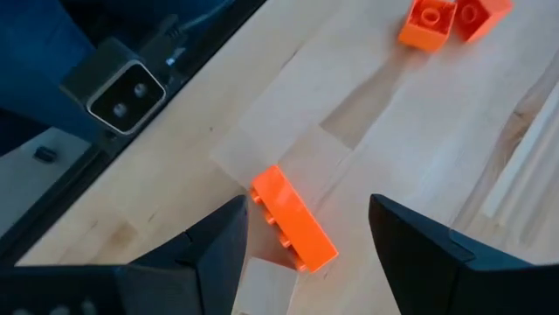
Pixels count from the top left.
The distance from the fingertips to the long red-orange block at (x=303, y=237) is 2.3 inches.
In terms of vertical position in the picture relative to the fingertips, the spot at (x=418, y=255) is further down.
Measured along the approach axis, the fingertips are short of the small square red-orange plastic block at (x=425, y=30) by 5.1 inches.
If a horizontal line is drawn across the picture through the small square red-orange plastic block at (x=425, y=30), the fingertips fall below it.
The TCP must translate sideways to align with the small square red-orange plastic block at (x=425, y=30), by 3.7 inches right.
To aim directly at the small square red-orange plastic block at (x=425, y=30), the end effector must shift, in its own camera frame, up.
